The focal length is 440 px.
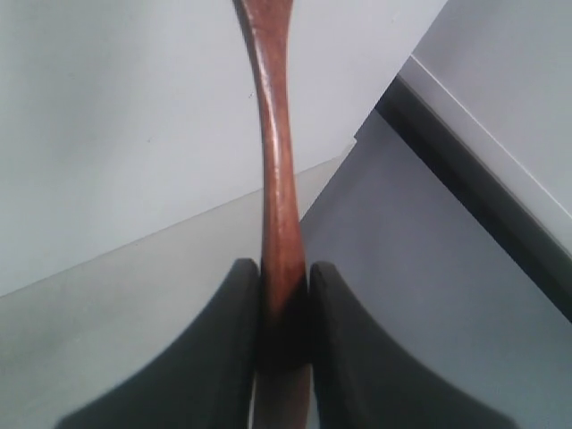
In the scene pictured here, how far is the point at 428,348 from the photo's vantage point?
3.719ft

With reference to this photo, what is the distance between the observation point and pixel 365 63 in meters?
0.51

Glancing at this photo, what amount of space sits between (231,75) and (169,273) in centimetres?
33.7

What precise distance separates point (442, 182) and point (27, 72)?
96.1 cm

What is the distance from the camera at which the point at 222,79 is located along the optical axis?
360 mm

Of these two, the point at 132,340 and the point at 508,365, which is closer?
the point at 132,340

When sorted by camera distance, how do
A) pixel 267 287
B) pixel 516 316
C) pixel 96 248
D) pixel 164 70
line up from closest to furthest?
pixel 267 287 → pixel 164 70 → pixel 96 248 → pixel 516 316

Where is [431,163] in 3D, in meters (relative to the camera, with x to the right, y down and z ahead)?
(0.353, -0.072, 1.060)

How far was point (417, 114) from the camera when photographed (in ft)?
3.44

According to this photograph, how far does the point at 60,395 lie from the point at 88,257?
0.37 meters

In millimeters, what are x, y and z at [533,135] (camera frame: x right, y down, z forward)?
(498, -116, 891)

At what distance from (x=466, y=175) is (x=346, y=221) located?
343 millimetres

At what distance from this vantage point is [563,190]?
2.948ft

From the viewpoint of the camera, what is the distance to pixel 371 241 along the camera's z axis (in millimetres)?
1190

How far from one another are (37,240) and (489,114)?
0.87 metres

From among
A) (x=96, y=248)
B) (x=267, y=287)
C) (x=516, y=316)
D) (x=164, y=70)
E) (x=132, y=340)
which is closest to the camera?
(x=267, y=287)

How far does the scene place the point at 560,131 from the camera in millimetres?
851

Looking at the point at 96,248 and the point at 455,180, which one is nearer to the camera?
the point at 96,248

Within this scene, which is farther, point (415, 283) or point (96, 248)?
point (415, 283)

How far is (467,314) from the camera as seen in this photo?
1064mm

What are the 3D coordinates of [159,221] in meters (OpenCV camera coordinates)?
(-0.137, 0.031, 0.484)

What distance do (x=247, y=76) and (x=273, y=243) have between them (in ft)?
0.97

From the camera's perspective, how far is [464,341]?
3.534ft
